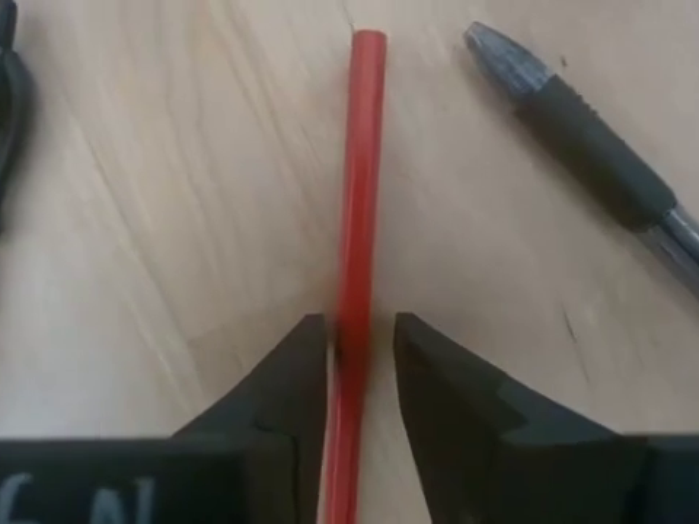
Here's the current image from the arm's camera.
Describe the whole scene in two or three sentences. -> A thin red pencil-like stick lies on a pale wooden surface, with its lower part between the two dark jaws of a gripper. A pen with a dark grip lies at the upper right, and part of a black object shows at the left edge.
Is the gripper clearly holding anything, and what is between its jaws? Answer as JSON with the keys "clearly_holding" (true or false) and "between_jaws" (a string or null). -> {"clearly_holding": false, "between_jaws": "thin red pencil-like stick"}
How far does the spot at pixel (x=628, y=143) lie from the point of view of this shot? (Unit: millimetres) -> 101 mm
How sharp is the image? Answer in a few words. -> Slightly soft and blurry
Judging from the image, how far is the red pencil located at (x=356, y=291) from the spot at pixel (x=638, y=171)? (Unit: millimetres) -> 62 mm
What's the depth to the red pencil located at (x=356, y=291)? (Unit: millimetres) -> 104 mm
